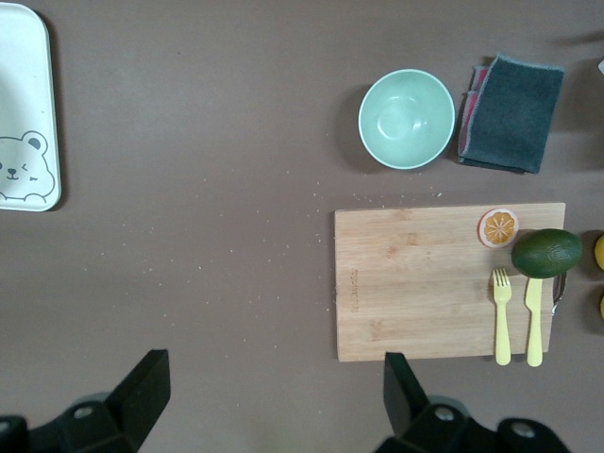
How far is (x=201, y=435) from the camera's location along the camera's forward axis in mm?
612

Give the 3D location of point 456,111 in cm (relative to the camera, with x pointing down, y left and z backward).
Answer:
(-16.0, -20.9, -49.9)

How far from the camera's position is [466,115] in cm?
49.0

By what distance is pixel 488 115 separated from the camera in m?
0.483

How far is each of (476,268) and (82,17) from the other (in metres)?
0.640

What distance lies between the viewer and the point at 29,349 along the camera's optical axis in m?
0.576

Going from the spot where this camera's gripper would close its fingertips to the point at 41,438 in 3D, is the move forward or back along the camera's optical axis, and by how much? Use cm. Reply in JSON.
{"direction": "back", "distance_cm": 6.3}

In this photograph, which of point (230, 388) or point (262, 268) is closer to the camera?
point (262, 268)

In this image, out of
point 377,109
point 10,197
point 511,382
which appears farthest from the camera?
point 511,382

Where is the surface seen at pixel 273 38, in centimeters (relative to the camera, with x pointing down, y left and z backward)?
(-25.1, 4.1, -47.9)

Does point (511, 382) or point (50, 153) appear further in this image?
point (511, 382)

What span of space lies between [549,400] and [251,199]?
1.913 feet

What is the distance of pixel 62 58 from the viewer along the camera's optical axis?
0.485 m

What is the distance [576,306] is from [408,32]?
48.1cm

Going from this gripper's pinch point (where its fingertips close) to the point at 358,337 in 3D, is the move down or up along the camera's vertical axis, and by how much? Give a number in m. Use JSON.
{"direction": "down", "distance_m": 0.107}

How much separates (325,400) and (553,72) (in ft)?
1.907

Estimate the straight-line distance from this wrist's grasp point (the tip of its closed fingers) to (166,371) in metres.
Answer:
0.048

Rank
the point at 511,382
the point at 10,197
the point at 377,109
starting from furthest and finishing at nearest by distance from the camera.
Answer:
the point at 511,382 → the point at 10,197 → the point at 377,109

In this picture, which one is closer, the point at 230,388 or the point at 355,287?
the point at 355,287

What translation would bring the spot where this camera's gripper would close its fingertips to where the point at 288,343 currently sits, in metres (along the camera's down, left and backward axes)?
(0.123, 0.014, -0.411)

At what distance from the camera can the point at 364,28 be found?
47.7 cm

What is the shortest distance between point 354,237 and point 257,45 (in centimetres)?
29.1

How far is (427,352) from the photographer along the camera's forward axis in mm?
563

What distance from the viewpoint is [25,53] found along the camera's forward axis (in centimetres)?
47.9

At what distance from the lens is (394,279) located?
537 mm

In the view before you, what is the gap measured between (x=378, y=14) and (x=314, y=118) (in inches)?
6.13

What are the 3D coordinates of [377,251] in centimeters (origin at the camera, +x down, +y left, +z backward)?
(3.4, -10.5, -52.8)
